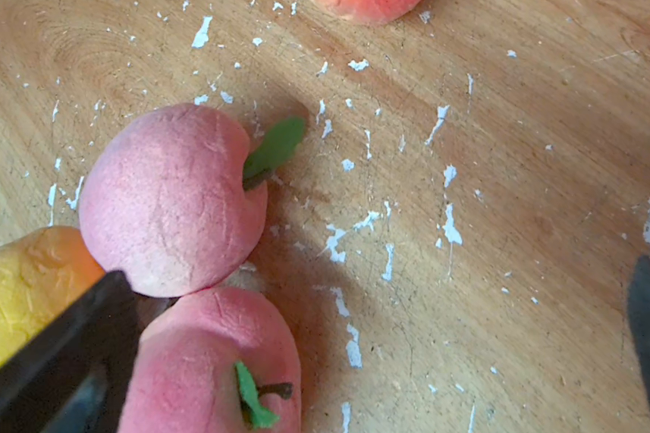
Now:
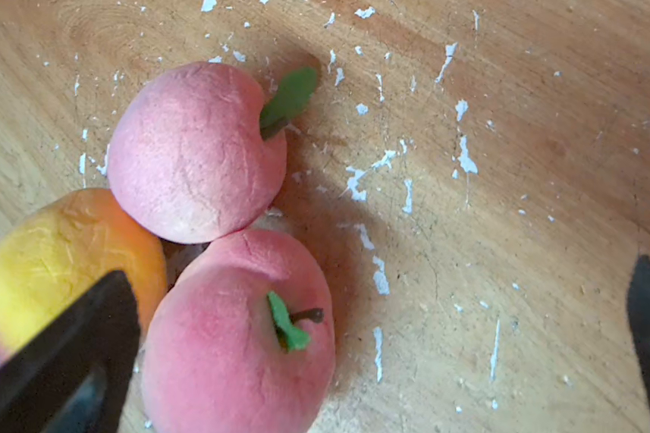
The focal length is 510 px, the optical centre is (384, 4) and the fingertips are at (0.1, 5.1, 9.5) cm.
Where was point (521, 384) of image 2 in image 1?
out of view
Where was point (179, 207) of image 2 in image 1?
[151, 259]
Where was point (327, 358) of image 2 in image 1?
out of view
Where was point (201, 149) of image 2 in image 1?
[180, 199]
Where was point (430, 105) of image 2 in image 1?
[418, 167]
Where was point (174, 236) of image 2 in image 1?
[143, 289]
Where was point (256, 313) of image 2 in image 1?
[221, 384]
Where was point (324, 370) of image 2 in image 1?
out of view
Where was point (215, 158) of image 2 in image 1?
[194, 210]
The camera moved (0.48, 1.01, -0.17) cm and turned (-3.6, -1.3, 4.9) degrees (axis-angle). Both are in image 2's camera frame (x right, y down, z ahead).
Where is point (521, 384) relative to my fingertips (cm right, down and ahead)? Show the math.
In image 1: out of view, so can't triangulate
Depth by eye ≈ 20.8 cm
Right of the camera ≈ 5.6 cm
Down from the camera ≈ 14.5 cm
From the fingertips = (right, down, depth) − fingertips = (5.6, 14.5, 20.8) − (0.1, 5.1, 9.5) = (5.5, 9.4, 11.3) cm
Between the fingers? no
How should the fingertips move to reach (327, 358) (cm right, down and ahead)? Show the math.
In image 1: out of view, so can't triangulate
Depth by eye ≈ 19.9 cm
Right of the camera ≈ -2.2 cm
Down from the camera ≈ 12.9 cm
From the fingertips = (right, down, depth) − fingertips = (-2.2, 12.9, 19.9) − (0.1, 5.1, 9.5) = (-2.3, 7.8, 10.4) cm
Between the fingers? no
